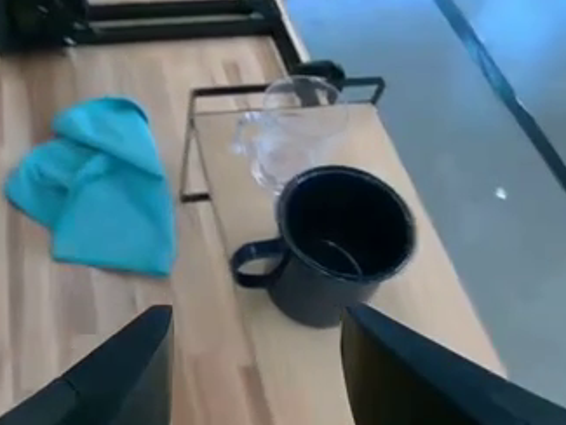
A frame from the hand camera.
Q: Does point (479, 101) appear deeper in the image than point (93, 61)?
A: yes
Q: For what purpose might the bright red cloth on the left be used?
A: The cloth on the left is turquoise, not red.
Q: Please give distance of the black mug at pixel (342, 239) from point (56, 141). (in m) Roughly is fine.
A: 0.4 m
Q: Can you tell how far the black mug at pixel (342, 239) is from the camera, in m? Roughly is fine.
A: 0.5 m
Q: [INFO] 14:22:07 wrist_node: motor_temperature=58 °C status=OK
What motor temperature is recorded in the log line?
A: 58 °C
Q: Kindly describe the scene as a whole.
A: A dark mug with a handle stands on a light wooden board with a black metal frame, and a transparent cup is behind it. A crumpled turquoise cloth lies on the wooden surface to the left, and a grey floor is visible to the right. Two dark gripper fingers extend into view from the bottom.
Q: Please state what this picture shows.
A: The picture shows a dark mug and a clear cup on a light wooden board, with a turquoise cloth lying to the left and two dark gripper fingers at the bottom edge.
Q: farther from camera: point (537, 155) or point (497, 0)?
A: point (497, 0)
